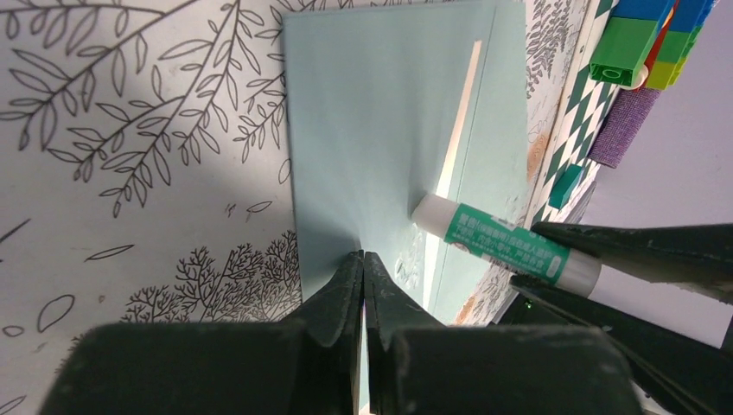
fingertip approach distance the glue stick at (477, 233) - 1.1 cm
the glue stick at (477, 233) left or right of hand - right
